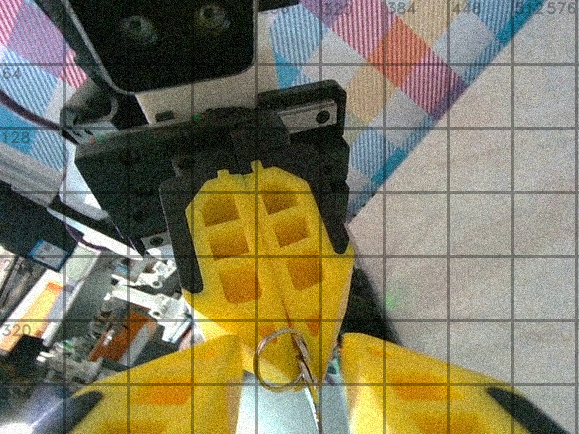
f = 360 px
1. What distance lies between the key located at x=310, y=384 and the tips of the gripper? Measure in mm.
Roughly 10 millimeters.
